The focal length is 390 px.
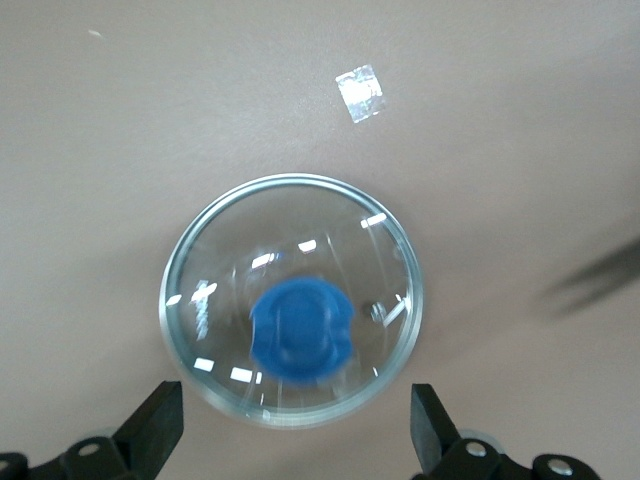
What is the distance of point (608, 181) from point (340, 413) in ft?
0.826

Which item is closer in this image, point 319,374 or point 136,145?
point 319,374

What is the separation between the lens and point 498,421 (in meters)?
0.292

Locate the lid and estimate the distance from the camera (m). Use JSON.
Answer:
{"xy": [292, 313], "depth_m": 0.209}

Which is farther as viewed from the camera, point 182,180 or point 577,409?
point 577,409

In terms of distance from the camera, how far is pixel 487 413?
0.950 ft

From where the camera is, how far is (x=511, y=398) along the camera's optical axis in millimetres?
290

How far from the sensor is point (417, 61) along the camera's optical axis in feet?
0.809

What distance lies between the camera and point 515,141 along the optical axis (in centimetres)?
26.2

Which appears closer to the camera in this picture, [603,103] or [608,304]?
[603,103]

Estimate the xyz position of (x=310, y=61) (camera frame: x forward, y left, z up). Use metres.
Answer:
(0.239, 0.008, 0.113)

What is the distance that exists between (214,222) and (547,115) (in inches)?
9.23

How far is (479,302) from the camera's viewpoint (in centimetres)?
27.6

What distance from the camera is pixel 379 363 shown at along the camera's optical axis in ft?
0.893

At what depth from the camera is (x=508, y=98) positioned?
10.13 inches

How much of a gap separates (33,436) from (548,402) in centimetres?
36.5

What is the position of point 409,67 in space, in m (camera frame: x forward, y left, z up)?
(0.247, -0.055, 0.113)

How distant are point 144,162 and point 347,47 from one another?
0.473 ft
